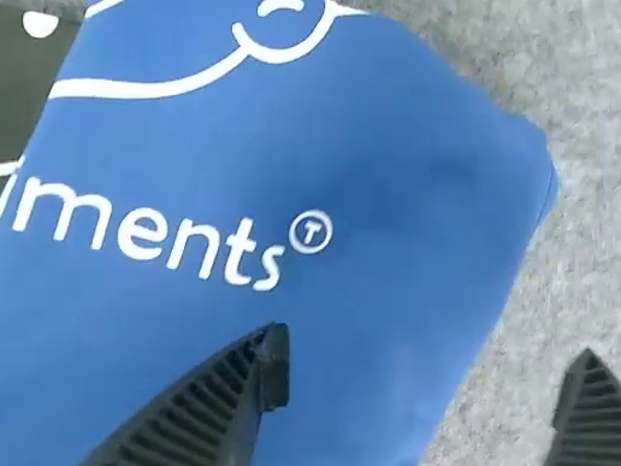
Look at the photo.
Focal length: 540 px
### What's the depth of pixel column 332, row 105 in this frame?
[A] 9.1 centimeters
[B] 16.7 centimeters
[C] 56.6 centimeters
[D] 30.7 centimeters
B

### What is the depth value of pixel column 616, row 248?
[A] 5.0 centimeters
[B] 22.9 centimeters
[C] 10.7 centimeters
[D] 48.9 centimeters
B

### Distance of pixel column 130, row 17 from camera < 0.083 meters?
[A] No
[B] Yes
A

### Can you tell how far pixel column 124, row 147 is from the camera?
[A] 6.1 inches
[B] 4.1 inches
A

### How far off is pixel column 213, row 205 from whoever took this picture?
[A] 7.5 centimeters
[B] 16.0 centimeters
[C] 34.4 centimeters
B

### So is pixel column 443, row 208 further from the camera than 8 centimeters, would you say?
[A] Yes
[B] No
A

